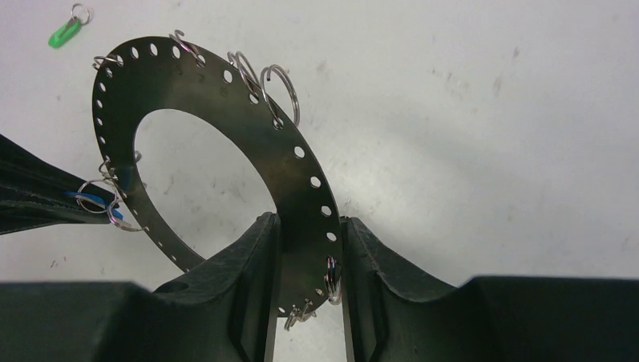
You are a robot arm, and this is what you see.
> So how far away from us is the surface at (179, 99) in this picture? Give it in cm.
12.7 centimetres
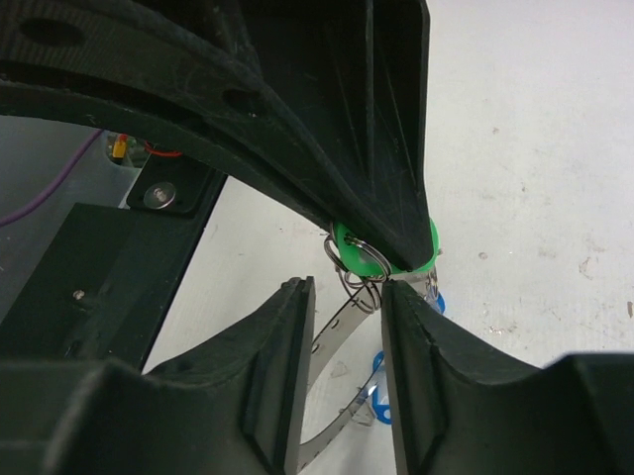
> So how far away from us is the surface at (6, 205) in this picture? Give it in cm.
44.2 centimetres
